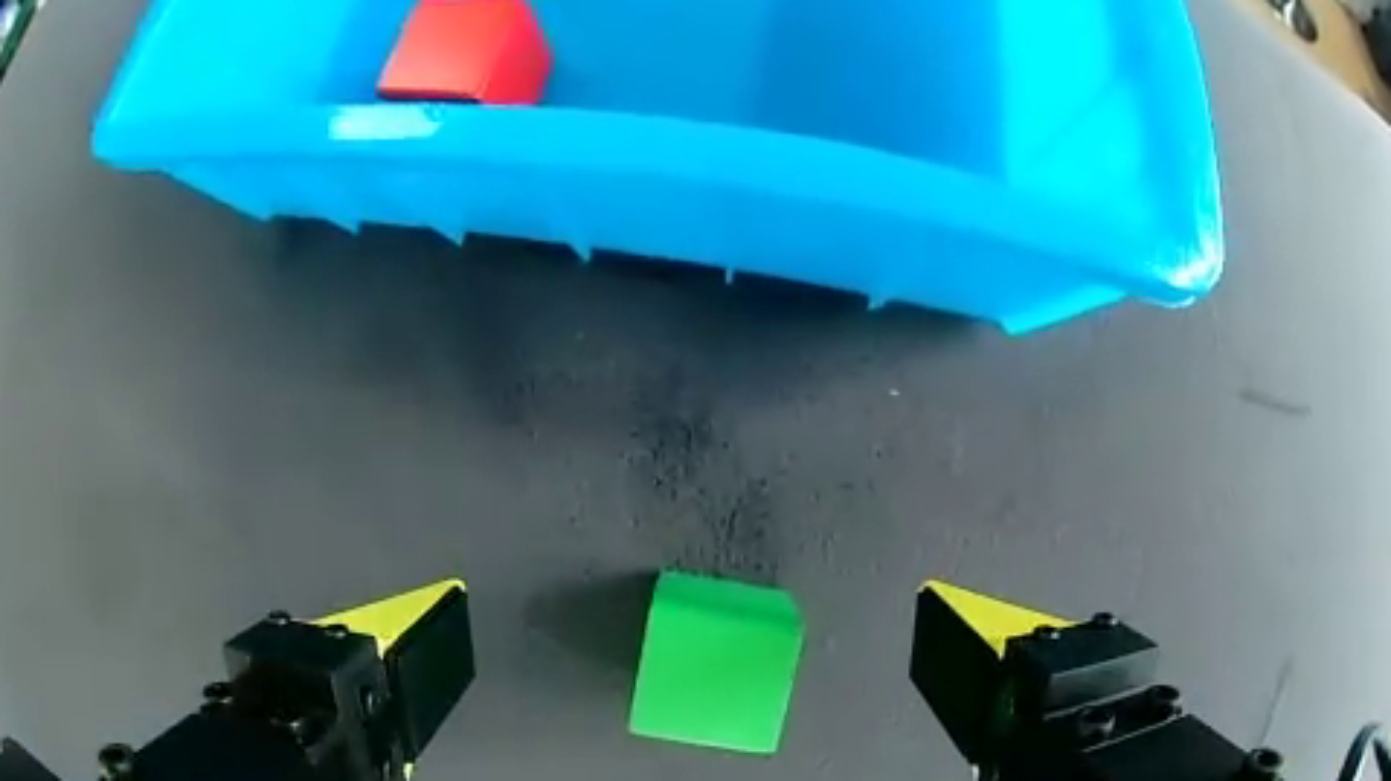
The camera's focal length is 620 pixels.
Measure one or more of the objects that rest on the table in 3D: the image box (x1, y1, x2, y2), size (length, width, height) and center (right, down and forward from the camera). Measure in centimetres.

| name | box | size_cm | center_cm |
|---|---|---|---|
| green cube | [630, 572, 804, 755] | [3.3, 3.0, 2.9] | [0.5, 5.6, 12.3] |

